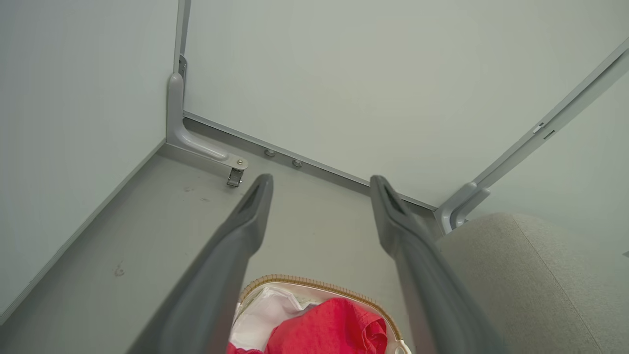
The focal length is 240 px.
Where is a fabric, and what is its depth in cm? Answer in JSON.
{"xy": [337, 328], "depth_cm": 39.9}
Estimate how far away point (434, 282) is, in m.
0.060
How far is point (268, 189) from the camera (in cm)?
9.5
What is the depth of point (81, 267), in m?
0.403
